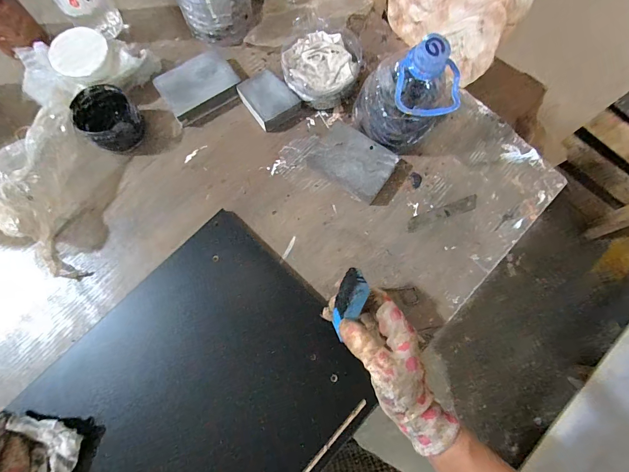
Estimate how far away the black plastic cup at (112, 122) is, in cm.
42.4
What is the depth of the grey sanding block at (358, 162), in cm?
42.5
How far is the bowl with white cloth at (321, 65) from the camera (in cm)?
45.0
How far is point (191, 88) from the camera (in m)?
0.43
